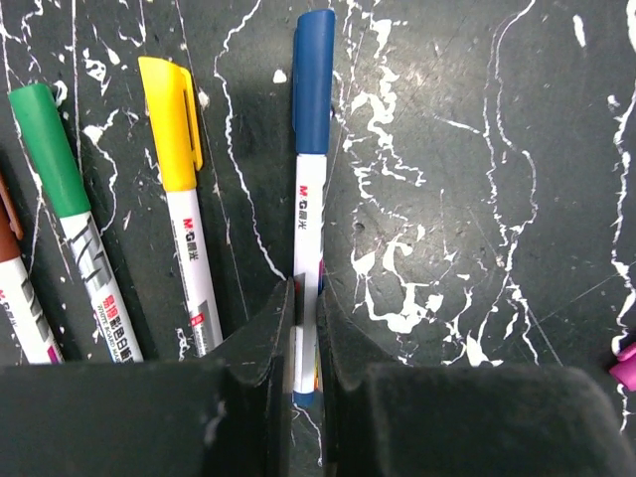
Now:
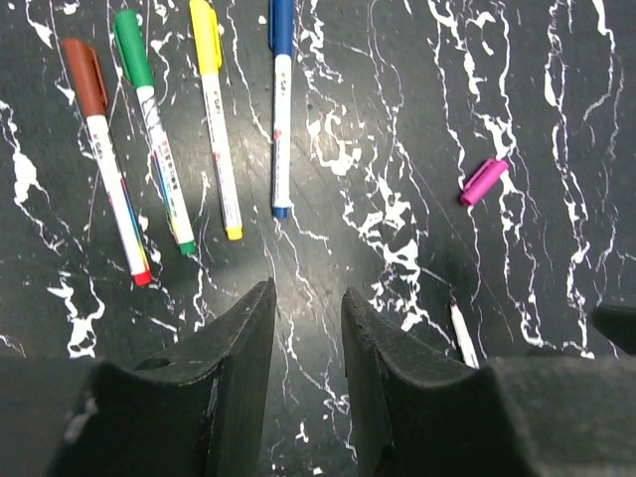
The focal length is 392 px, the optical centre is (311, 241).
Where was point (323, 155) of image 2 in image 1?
[375, 304]
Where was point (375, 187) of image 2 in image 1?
[459, 350]
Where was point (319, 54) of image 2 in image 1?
[384, 135]
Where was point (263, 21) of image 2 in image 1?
[282, 79]
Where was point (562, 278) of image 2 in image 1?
out of view
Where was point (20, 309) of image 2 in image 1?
out of view
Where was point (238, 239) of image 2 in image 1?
hidden
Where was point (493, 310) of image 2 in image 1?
out of view
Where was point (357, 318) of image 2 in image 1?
on the gripper
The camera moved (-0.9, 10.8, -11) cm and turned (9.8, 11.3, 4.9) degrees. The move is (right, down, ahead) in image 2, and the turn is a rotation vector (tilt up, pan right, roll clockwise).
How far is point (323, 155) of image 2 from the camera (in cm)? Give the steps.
In image 1: (375, 304)
Lens distortion: small
Corrected for the turn = (375, 304) rotated by (-9.8, -11.3, -4.9) degrees = (306, 371)
Disparity in y = 371 − 155 = 216 px
Pixels from centre = 371 − 241 = 130 px
Depth = (focal length × move down − pixels from centre × move ahead) ÷ disparity = (392 × 10.8 − 130 × (-11)) ÷ 216 = (4233.6 − (-1430)) ÷ 216 = 5663.6 ÷ 216 = 26.2 cm
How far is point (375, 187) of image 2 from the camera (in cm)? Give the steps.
In image 1: (459, 350)
Lens distortion: small
Corrected for the turn = (459, 350) rotated by (-9.8, -11.3, -4.9) degrees = (393, 408)
Disparity in y = 408 − 187 = 221 px
Pixels from centre = 408 − 241 = 167 px
Depth = (focal length × move down − pixels from centre × move ahead) ÷ disparity = (392 × 10.8 − 167 × (-11)) ÷ 221 = (4233.6 − (-1837)) ÷ 221 = 6070.6 ÷ 221 = 27.5 cm
